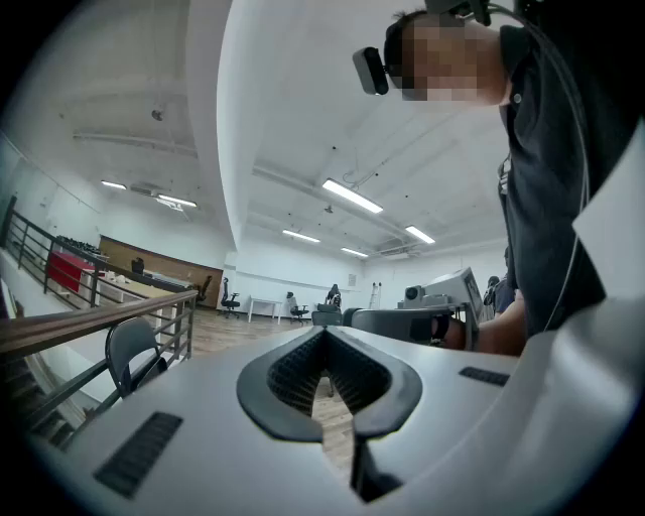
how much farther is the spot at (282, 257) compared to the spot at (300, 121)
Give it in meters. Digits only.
3.76

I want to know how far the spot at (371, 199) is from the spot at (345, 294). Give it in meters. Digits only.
4.44

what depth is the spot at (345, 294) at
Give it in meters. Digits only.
6.68

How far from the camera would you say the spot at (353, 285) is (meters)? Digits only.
6.98

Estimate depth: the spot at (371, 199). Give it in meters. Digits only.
3.62

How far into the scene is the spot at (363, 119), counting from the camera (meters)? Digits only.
1.78

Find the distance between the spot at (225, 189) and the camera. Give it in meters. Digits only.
1.51

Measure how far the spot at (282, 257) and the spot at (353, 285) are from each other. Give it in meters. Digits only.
3.49

